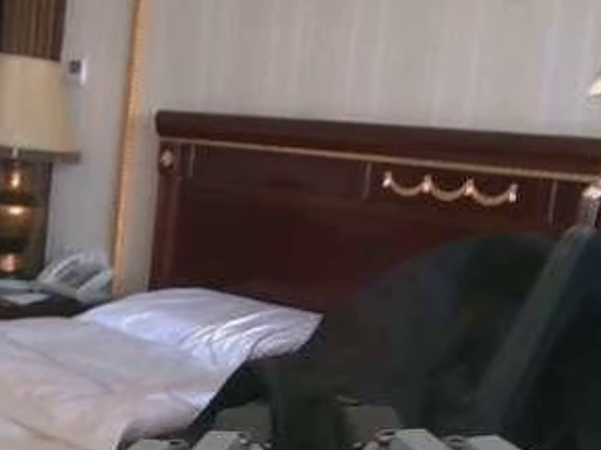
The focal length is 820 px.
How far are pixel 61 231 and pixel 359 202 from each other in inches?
48.83

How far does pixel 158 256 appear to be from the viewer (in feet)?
8.310

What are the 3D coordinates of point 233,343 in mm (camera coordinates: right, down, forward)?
(-160, 278, 1917)

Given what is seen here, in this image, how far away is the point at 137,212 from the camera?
2667mm

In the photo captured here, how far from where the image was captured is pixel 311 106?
7.547ft

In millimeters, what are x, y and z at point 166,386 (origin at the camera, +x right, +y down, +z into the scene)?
(-236, 285, 1429)

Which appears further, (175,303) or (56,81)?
(56,81)

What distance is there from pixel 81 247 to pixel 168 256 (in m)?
0.472

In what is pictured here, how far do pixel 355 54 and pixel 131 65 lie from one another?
839 mm

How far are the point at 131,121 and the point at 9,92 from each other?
1.297ft

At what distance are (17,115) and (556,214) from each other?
5.392 ft

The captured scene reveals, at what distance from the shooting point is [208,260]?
96.38 inches

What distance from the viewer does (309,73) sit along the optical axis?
2306mm

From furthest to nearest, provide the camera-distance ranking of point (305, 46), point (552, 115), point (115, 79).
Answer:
1. point (115, 79)
2. point (305, 46)
3. point (552, 115)

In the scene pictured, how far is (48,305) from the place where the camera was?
2332mm

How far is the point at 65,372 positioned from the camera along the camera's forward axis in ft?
4.792

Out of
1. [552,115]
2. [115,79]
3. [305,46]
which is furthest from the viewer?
[115,79]

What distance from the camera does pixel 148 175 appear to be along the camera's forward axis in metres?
2.646

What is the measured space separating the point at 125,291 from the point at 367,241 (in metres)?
0.947

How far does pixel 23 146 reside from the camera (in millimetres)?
2523

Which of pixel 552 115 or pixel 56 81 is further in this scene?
pixel 56 81

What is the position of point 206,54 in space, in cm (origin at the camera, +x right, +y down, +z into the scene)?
(-29.2, -52.3, 251.4)
